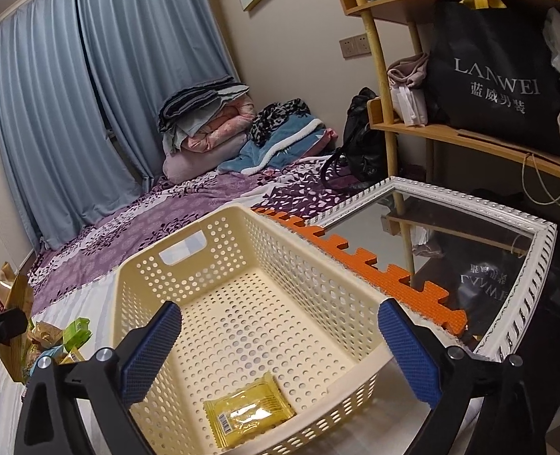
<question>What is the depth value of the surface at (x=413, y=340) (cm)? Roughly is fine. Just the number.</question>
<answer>7</answer>
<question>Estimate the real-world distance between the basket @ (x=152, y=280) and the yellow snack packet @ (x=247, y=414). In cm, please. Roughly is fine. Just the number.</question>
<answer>22</answer>
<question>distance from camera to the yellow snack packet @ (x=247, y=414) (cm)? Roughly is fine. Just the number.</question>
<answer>17</answer>
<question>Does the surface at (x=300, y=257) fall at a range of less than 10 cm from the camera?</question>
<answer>No</answer>
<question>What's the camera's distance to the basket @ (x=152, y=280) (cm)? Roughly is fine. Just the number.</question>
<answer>31</answer>
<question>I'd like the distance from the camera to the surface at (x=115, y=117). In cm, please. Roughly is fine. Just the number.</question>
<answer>119</answer>
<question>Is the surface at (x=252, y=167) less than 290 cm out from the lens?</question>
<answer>Yes</answer>
